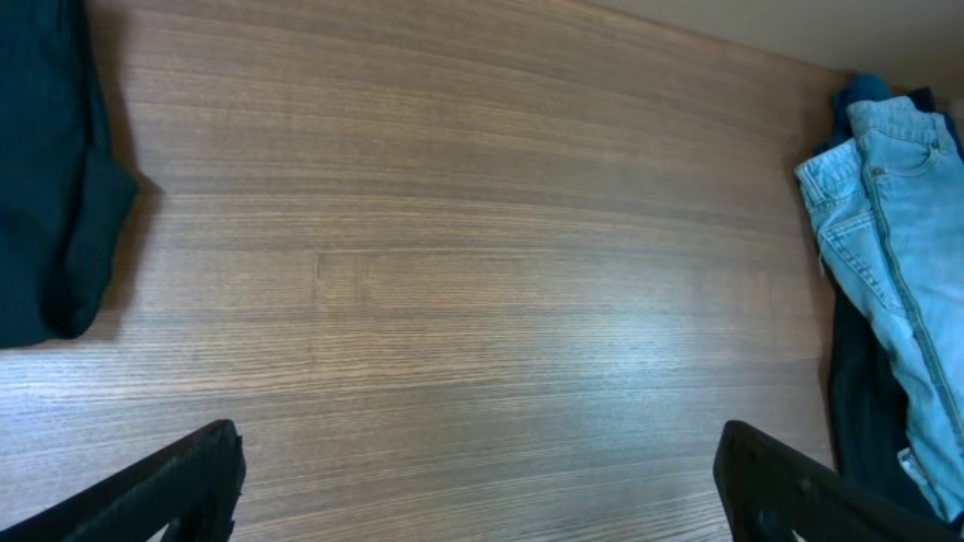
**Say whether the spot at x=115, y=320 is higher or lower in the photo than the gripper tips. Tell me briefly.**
In the photo, the spot at x=115, y=320 appears higher than the gripper tips.

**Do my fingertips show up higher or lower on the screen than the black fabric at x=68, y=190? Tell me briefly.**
In the photo, the fingertips appear lower than the black fabric at x=68, y=190.

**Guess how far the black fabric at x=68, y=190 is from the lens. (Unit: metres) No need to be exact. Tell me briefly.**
Roughly 0.29 m.

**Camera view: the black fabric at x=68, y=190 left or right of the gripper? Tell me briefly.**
Left, no doubt.

